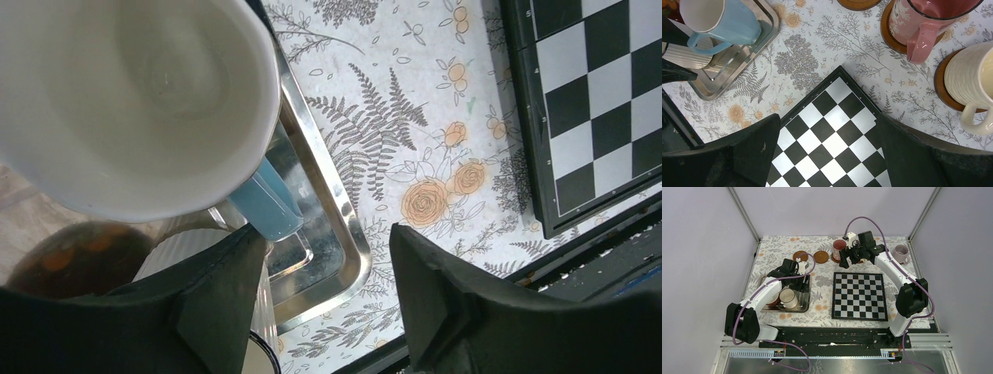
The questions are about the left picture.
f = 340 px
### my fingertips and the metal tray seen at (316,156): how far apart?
Around 8.8 centimetres to the metal tray seen at (316,156).

